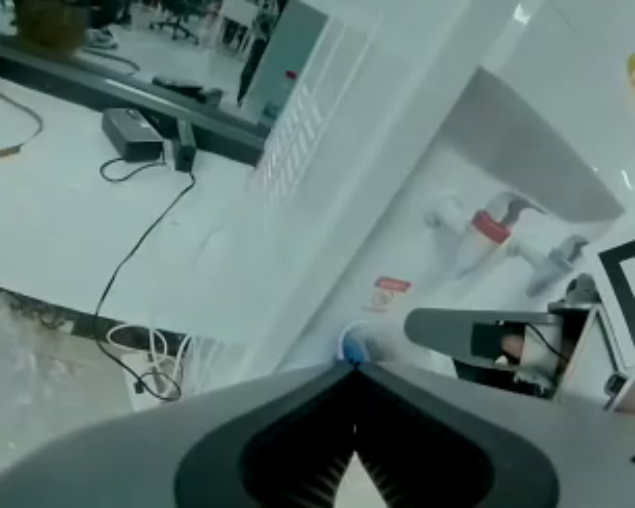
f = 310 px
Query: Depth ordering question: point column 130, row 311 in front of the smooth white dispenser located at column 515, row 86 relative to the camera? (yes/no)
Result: No.
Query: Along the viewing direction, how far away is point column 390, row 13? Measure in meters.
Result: 0.161 meters.
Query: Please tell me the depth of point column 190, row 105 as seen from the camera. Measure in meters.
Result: 0.743 meters.
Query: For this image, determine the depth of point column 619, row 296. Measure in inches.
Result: 4.0 inches.
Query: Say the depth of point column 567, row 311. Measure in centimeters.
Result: 13.5 centimeters.
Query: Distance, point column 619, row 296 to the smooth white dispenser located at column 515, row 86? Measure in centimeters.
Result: 11.3 centimeters.
